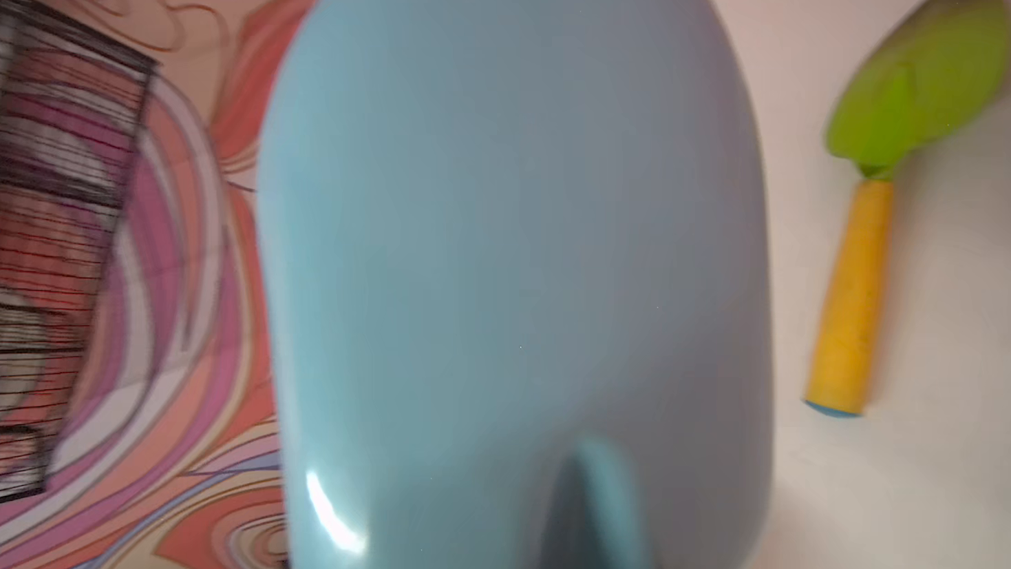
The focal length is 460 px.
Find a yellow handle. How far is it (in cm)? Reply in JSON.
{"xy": [848, 324], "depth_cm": 21.2}
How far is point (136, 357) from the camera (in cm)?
51.8
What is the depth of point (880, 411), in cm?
21.7
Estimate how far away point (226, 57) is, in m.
0.518
